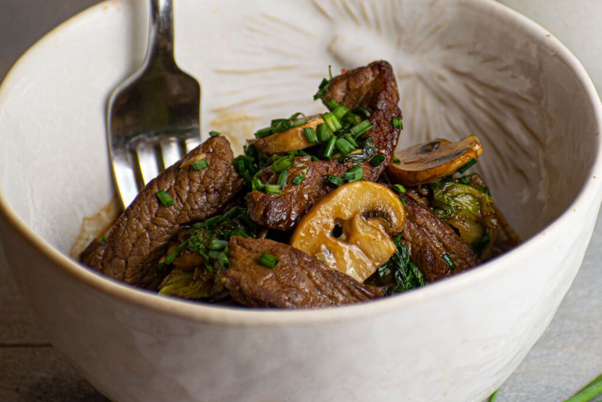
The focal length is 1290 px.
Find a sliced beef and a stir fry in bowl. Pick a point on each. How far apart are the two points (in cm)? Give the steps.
Sliced beef: at (315, 183), depth ≈ 31.9 cm
Stir fry in bowl: at (309, 210), depth ≈ 31.4 cm
Difference in the image plane ≈ 0.6 cm
Depth difference = 31.9 − 31.4 = 0.5 cm
Distance = √(difference in the image plane² + depth difference²) = √(0.6² + 0.5²) = 0.8 cm
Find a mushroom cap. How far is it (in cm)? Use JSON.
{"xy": [433, 160], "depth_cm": 33.9}
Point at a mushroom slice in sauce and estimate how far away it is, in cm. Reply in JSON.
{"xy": [352, 228], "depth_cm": 30.8}
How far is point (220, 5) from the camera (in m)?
0.370
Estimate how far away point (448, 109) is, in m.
0.379
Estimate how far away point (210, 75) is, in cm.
37.9
